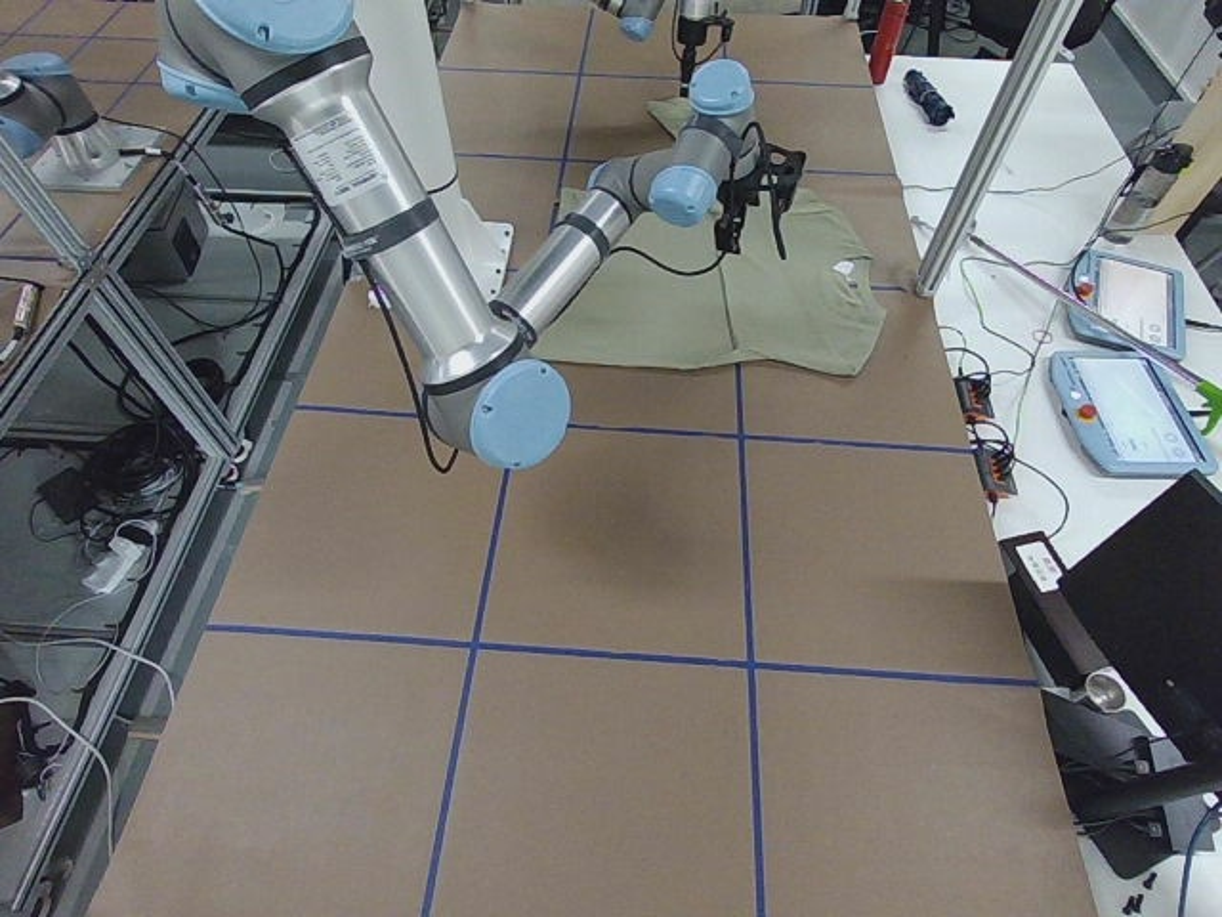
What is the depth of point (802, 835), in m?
0.884
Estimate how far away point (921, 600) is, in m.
1.060
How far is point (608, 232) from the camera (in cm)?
93.8
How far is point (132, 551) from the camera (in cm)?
184.3
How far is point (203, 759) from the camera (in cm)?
93.3
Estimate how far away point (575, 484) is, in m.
1.182
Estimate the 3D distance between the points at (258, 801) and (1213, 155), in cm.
218.4
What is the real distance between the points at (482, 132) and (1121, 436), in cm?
156.5
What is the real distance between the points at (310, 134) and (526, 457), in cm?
35.0
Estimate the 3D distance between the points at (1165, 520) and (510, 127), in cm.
159.3
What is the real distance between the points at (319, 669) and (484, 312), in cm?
61.0
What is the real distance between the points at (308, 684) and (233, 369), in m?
1.612
